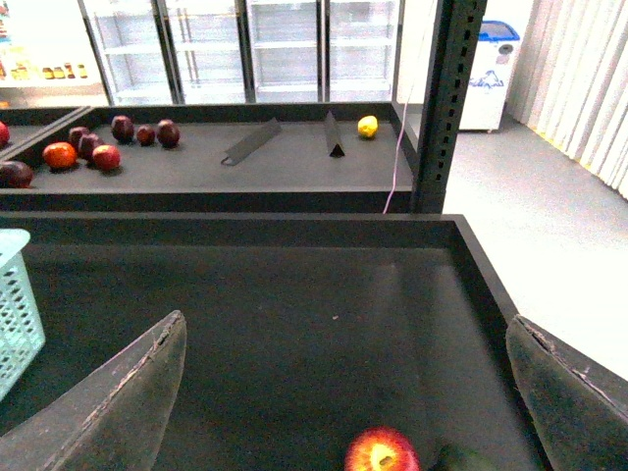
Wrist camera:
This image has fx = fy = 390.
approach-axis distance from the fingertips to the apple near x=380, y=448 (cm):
16.7
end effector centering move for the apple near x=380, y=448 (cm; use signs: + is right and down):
6.1, 32.3
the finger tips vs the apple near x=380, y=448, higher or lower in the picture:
higher
